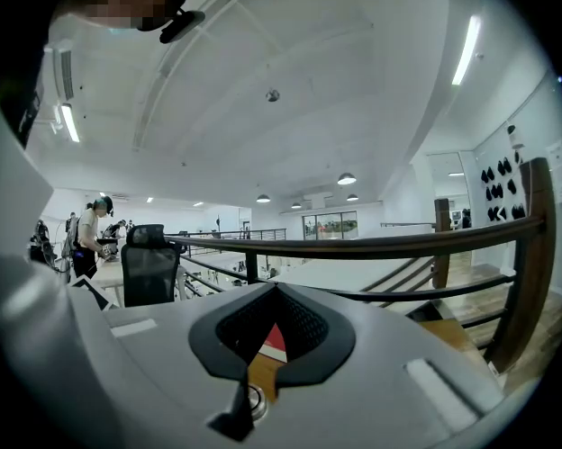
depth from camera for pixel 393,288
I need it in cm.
It's 134.5 centimetres away.
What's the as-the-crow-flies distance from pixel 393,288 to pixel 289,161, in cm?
It's about 419.6 centimetres.
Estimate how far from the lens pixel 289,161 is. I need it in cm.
About 416.3 centimetres from the camera.
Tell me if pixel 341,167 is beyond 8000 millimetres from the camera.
No.
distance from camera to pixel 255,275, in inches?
Approximately 30.2 inches.
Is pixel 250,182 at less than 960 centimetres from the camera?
Yes.
